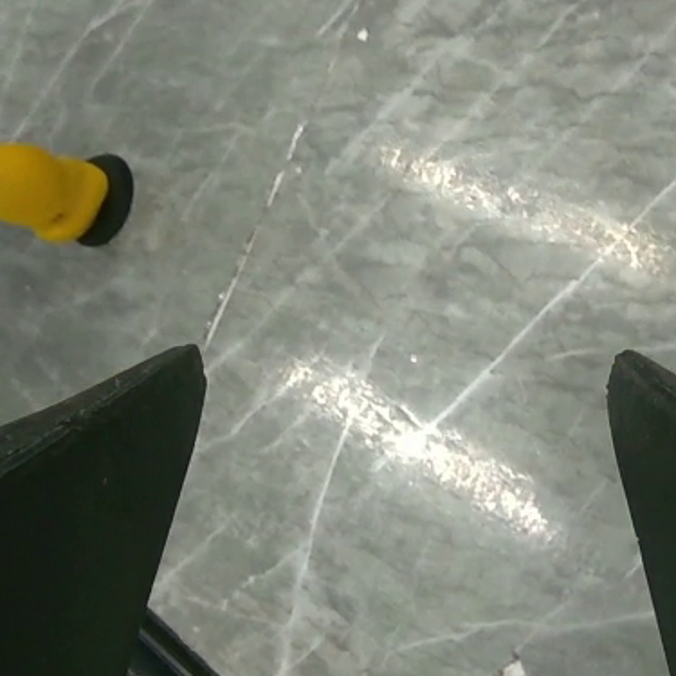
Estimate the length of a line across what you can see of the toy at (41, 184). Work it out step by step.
Physical size ≈ 3.7 cm
Edges: (35, 233), (46, 151)
Size in the image = √((46 - 35)² + (233 - 151)²) = 83 px
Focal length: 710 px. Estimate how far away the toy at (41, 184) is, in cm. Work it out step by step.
Depth = focal length × physical size / size in the image = 710 × 3.7 / 83 = 31.7 cm
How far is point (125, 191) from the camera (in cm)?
33.8
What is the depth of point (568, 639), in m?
0.221
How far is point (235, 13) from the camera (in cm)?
32.9
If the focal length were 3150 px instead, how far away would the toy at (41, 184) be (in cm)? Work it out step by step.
Depth = focal length × physical size / size in the image = 3150 × 3.7 / 83 = 140.4 cm
